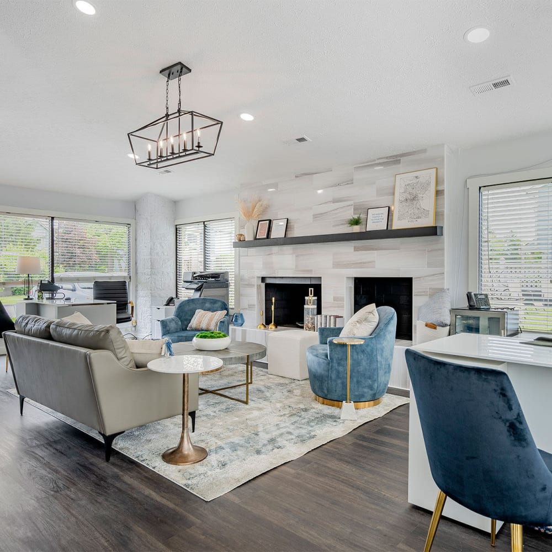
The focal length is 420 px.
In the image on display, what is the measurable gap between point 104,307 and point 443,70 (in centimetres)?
490

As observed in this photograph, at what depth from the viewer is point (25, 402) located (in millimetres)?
3996

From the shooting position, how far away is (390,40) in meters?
2.55

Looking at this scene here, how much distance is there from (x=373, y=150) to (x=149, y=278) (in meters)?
4.64

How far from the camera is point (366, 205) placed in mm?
5074

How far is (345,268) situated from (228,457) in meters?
3.03

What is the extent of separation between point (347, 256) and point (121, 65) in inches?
128

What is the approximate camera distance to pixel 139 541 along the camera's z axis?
1903 mm

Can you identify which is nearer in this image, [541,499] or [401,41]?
[541,499]

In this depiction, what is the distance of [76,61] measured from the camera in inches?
113

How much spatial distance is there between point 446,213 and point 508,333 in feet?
4.46

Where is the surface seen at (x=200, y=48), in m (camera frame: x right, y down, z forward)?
(-0.48, -1.44, 2.67)

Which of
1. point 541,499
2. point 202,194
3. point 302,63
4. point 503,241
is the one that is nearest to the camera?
point 541,499

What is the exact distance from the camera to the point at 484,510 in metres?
1.39

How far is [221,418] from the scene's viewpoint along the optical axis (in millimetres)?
3494

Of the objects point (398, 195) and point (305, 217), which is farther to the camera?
point (305, 217)

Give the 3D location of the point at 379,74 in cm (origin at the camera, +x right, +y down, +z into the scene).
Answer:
(72, -141, 296)

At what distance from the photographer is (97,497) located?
89.4 inches

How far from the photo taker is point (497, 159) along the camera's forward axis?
4.36 metres

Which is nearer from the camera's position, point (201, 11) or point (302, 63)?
point (201, 11)

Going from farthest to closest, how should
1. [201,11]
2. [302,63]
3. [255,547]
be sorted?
[302,63]
[201,11]
[255,547]

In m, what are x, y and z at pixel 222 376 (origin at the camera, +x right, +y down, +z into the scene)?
(-0.62, 1.17, 4.93)

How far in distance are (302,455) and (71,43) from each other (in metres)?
3.04
